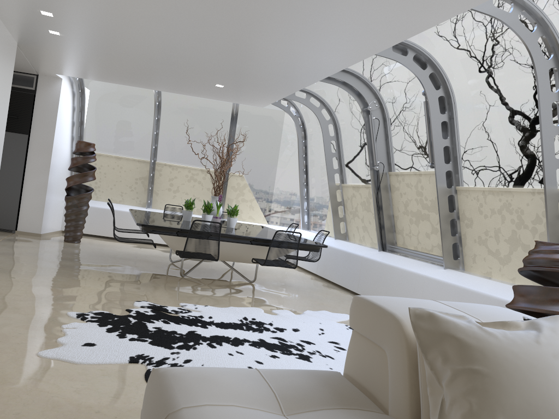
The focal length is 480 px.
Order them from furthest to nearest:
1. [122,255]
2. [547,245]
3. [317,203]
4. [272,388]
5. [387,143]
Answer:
[317,203]
[122,255]
[387,143]
[547,245]
[272,388]

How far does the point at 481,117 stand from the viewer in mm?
5362

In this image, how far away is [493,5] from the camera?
13.2 feet

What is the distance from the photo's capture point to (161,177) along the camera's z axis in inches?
402

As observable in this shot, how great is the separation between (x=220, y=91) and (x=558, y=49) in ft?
16.6

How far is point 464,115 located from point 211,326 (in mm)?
3694

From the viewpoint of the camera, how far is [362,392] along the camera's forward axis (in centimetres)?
217

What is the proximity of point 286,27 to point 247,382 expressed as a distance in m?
3.62

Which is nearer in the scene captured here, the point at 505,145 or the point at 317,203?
the point at 505,145

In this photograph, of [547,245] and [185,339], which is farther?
[185,339]

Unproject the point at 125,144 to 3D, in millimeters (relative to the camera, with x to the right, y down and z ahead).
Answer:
(-3186, -1341, 10038)

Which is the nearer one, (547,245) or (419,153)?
(547,245)

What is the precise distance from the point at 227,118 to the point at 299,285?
4119 mm

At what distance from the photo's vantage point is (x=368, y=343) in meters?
2.19

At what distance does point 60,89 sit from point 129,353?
6.85 metres

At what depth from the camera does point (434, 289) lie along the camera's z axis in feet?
18.5

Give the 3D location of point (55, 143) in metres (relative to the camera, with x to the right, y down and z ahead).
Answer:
(-4.11, -1.21, 8.90)

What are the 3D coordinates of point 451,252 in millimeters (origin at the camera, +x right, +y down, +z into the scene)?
(2103, 530, 5912)

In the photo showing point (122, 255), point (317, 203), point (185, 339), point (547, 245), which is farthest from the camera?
point (317, 203)

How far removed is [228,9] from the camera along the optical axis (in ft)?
14.4

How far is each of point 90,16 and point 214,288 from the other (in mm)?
3500

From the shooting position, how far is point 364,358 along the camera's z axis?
2.20m

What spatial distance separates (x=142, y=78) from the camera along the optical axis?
7.81m
